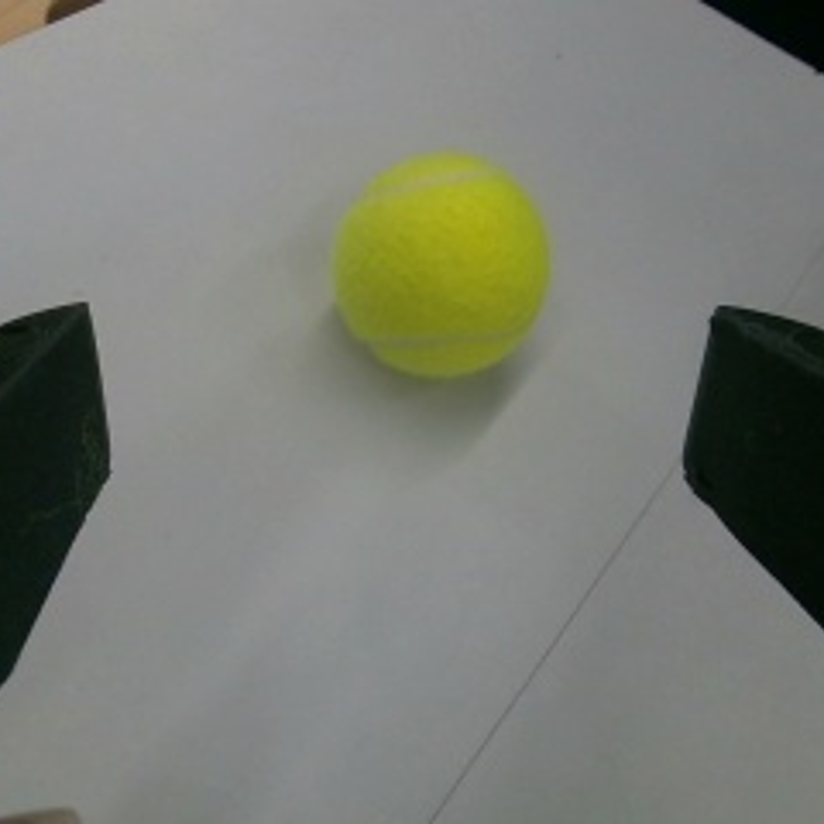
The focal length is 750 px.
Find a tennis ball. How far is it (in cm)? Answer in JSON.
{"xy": [444, 259], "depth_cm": 20.2}
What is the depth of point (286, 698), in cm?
19.2
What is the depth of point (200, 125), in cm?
29.2
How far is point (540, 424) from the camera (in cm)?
25.0
